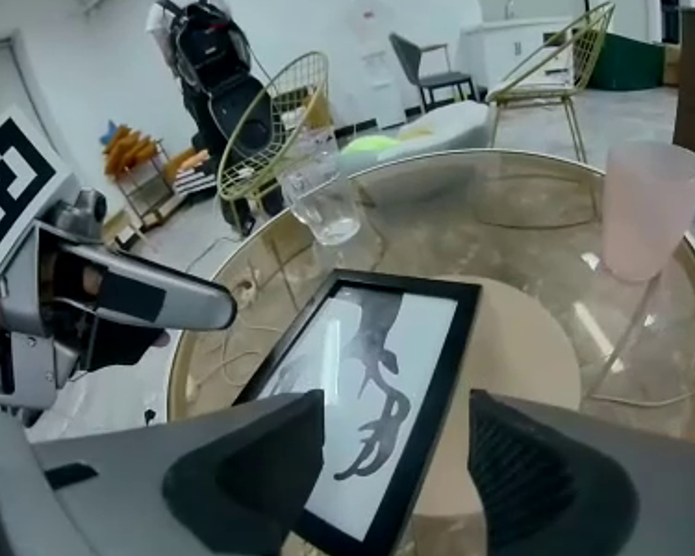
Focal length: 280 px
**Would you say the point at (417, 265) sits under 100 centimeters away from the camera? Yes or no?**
Yes

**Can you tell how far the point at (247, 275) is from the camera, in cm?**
About 44.3 centimeters

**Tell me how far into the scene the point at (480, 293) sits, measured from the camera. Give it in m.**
About 0.198 meters

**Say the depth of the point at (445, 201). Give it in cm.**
About 48.7 centimeters

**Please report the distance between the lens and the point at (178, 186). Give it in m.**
About 2.603 meters

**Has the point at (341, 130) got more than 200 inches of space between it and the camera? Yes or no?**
No

